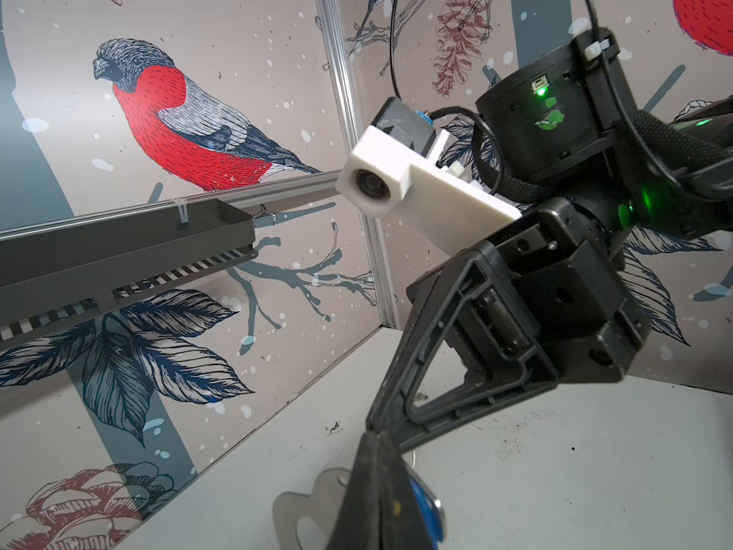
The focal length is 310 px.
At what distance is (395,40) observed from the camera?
2.161ft

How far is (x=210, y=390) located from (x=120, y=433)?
13.6 cm

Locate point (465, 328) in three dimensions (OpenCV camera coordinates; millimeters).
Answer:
(46, 23, 142)

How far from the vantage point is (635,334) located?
4.50 inches

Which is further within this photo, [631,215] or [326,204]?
[326,204]

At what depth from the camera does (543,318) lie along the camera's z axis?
0.13 meters

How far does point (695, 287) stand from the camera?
481 millimetres

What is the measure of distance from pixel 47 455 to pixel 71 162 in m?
0.38

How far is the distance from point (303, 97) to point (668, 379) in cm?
91.6

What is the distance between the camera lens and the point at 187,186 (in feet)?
1.84

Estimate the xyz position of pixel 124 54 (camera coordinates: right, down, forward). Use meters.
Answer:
(-0.379, -0.323, 0.489)

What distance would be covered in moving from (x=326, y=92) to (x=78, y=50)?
18.30 inches

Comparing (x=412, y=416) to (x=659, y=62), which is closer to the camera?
(x=412, y=416)

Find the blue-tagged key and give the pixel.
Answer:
(422, 504)

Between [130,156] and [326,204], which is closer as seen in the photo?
[130,156]

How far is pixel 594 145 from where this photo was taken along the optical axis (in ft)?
0.54

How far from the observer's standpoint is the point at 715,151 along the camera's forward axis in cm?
14.6

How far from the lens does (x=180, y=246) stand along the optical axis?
1.311 feet
